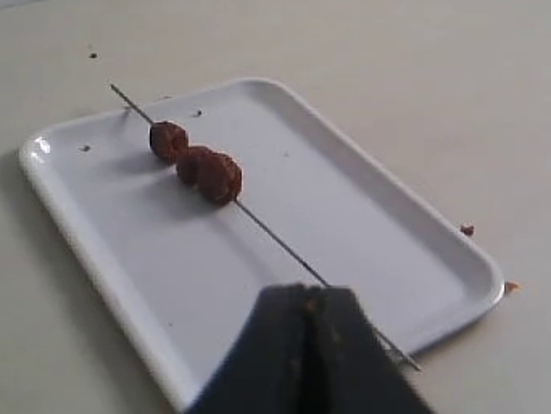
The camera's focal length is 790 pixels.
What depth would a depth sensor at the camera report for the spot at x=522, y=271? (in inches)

About 17.7 inches.

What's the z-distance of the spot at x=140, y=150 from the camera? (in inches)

About 20.4 inches.

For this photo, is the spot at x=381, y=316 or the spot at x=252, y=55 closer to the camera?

The spot at x=381, y=316.

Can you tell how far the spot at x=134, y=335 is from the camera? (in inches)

About 15.4 inches.

